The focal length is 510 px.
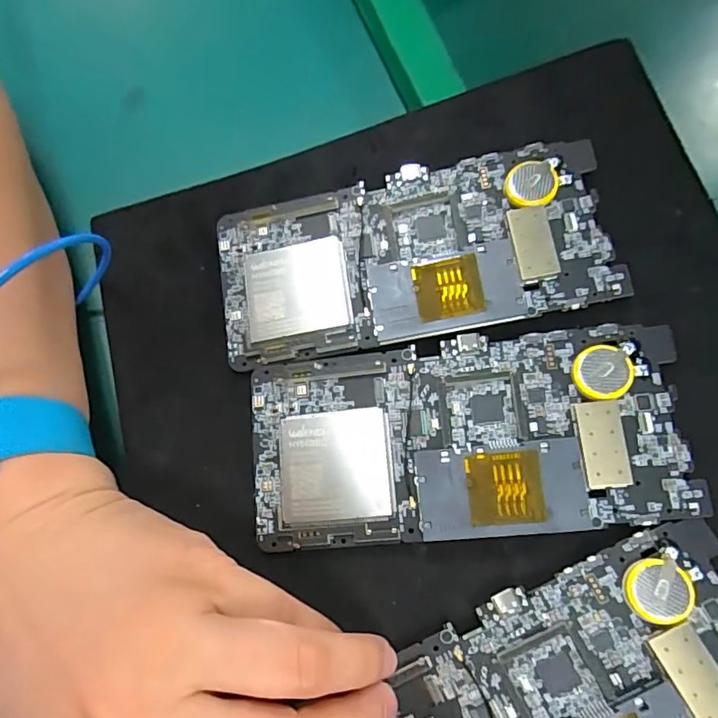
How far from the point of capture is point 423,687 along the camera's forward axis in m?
0.161

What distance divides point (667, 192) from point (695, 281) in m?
0.037

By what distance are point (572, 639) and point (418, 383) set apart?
0.336ft

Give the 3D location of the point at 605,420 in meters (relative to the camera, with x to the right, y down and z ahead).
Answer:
(0.086, 0.022, 0.178)

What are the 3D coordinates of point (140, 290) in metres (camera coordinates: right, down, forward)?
(-0.098, -0.030, 0.227)

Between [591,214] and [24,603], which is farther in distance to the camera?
[591,214]

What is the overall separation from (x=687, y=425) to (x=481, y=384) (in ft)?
0.237

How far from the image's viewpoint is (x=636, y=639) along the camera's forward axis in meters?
0.158

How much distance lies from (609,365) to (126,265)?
204mm

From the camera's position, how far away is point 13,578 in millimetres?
133

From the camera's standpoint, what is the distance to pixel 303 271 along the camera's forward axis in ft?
0.710

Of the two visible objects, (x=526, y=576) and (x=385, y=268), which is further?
(x=385, y=268)

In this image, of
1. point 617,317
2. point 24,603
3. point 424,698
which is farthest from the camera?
point 617,317

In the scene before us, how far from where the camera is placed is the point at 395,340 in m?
0.201

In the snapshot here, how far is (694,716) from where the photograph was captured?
14.6cm

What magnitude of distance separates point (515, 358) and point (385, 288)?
57 millimetres

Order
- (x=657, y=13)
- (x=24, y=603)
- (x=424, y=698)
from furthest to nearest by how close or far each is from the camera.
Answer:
(x=657, y=13), (x=424, y=698), (x=24, y=603)

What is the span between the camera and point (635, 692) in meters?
0.151

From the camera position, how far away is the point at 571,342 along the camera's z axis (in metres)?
0.192

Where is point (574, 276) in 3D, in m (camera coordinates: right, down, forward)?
(0.082, -0.030, 0.200)

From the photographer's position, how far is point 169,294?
22.7 cm

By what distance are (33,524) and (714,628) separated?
0.212m

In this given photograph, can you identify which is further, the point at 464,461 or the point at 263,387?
the point at 263,387
